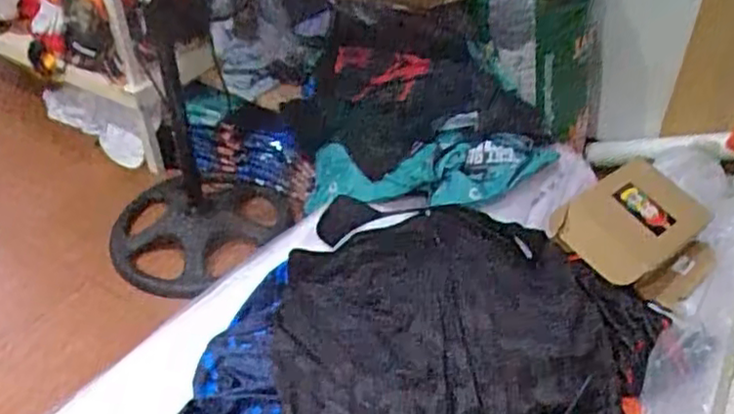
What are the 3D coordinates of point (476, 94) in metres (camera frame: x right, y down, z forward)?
(0.264, -0.271, 1.615)

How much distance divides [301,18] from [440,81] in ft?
2.089

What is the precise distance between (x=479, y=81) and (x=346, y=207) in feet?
1.448

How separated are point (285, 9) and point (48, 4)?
27.31 inches

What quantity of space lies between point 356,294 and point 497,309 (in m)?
0.256

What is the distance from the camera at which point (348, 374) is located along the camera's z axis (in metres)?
1.144

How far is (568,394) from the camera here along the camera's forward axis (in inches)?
42.17

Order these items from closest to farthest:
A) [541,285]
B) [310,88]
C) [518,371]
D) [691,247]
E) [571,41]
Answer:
[518,371] → [541,285] → [691,247] → [571,41] → [310,88]

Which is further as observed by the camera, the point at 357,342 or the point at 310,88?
the point at 310,88

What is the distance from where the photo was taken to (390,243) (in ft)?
4.400

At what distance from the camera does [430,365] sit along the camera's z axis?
3.680ft

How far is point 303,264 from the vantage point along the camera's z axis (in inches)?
57.44

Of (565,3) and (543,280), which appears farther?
(565,3)

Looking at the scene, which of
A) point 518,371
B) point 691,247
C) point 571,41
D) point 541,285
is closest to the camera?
point 518,371

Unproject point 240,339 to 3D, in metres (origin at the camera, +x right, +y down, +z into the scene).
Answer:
(-0.233, 0.244, 1.240)

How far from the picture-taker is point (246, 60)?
202.6 centimetres

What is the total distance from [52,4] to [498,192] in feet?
4.279

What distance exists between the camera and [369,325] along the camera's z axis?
3.948ft

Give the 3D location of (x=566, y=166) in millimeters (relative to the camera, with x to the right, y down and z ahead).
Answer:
(460, -93, 1550)

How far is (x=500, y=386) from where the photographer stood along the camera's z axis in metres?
1.084

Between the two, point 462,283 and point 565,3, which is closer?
point 462,283

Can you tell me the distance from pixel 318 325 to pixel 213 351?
0.201 m

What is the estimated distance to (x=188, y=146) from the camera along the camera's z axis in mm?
2056
